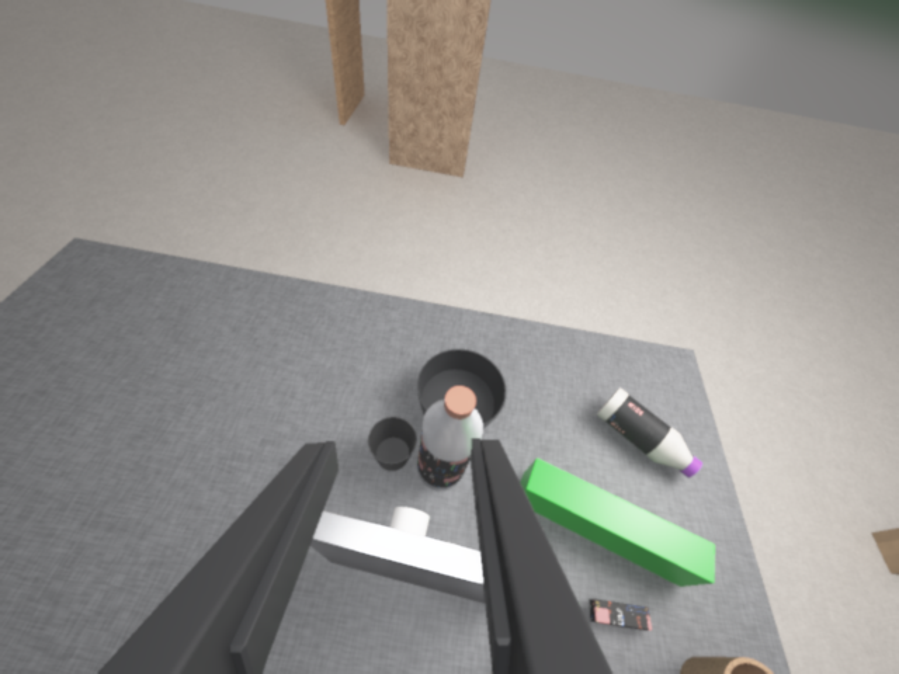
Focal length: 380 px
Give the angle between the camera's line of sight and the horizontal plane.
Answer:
53°
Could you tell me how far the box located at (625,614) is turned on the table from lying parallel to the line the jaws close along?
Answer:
8°
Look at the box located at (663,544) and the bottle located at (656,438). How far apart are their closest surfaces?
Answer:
9.3 cm
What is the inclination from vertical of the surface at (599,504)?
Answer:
90°
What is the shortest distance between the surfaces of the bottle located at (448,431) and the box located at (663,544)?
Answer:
7.6 cm
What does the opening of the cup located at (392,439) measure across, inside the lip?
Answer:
6.1 cm
